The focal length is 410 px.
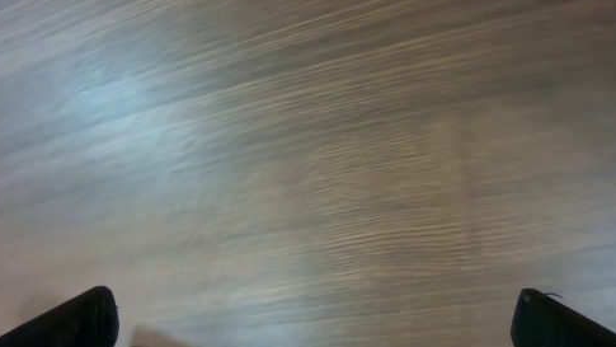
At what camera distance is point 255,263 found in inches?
11.52

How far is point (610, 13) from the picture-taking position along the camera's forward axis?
20.8cm

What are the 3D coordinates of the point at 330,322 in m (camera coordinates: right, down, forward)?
(0.016, 0.105, 0.295)

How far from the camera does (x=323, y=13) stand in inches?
9.25

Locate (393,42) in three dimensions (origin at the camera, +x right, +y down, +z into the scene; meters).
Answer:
(0.049, -0.075, 0.232)

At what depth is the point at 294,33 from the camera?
242 millimetres

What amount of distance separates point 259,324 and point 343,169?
136 millimetres

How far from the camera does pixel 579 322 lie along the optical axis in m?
0.075

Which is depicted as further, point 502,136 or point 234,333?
point 234,333

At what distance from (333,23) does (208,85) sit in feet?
0.287

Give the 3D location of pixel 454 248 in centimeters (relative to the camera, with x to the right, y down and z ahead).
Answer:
(9.3, 4.7, 26.2)

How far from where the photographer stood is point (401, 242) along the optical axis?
0.267m

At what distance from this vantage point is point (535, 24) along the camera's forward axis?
0.216 meters

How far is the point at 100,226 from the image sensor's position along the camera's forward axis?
30.9 centimetres

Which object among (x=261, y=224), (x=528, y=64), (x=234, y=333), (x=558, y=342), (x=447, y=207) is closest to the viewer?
(x=558, y=342)

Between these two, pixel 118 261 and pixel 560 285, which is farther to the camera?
pixel 118 261

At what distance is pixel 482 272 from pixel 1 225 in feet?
1.176

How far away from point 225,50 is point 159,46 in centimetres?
4.4

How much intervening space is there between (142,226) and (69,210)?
0.060 m

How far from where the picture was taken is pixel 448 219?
257mm

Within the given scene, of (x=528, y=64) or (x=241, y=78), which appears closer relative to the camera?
(x=528, y=64)

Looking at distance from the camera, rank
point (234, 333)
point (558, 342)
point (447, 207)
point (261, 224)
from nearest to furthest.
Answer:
point (558, 342)
point (447, 207)
point (261, 224)
point (234, 333)

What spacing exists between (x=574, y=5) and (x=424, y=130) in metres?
0.101
